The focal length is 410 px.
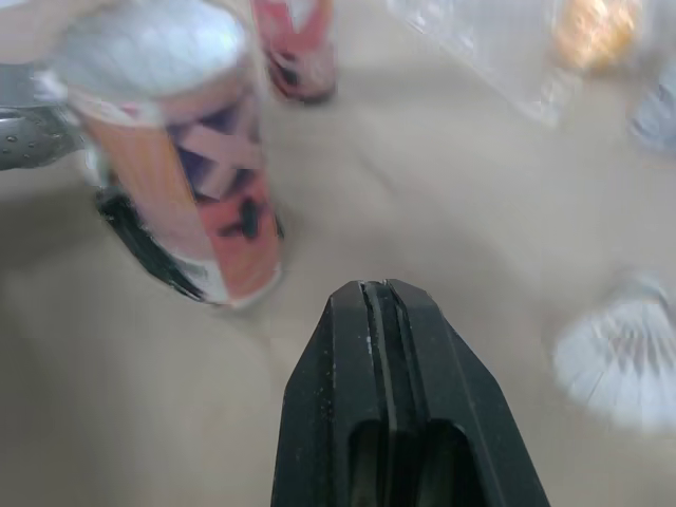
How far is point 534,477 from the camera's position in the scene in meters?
0.05

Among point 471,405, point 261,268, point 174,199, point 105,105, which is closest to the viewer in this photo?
point 471,405

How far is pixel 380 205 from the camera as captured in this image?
1.037 ft

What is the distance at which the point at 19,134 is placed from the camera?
0.26 metres

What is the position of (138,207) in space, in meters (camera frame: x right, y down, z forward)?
(-0.090, -0.021, 0.185)

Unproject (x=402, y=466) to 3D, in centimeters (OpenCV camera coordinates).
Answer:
(0.9, 3.1, 5.9)

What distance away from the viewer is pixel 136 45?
15.3cm

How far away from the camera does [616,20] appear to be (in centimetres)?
32.4

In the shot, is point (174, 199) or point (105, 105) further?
point (174, 199)

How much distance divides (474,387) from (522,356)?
0.639 feet

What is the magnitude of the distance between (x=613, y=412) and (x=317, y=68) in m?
0.31

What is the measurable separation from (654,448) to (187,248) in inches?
9.84

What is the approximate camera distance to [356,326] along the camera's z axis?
7.1cm

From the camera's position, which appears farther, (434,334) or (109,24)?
(109,24)

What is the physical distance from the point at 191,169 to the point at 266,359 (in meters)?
0.13

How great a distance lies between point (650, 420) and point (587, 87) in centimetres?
26.9

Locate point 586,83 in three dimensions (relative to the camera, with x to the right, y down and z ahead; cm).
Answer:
(21.0, -14.3, 34.6)

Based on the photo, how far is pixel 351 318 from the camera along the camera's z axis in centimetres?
7.3

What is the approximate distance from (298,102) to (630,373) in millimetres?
331

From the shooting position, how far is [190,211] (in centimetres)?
18.1

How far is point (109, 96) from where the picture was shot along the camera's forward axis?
0.14 metres

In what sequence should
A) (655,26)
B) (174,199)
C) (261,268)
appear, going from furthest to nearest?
(655,26), (261,268), (174,199)

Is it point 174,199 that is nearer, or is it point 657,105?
point 174,199
